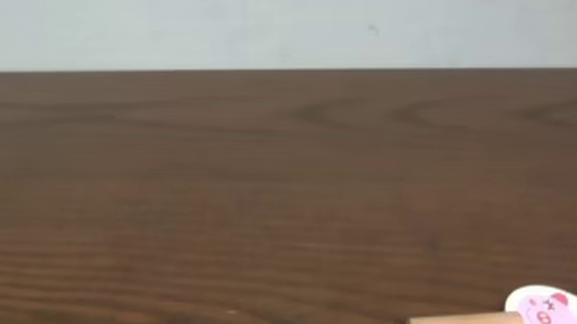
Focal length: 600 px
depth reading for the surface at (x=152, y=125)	20.7 inches
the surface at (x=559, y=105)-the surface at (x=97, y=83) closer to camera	the surface at (x=559, y=105)
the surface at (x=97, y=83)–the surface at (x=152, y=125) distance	4.7 inches
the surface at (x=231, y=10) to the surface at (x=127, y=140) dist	6.9 inches
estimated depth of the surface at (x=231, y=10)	23.1 inches
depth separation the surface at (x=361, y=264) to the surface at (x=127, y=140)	5.6 inches
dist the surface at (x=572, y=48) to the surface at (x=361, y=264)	14.3 inches
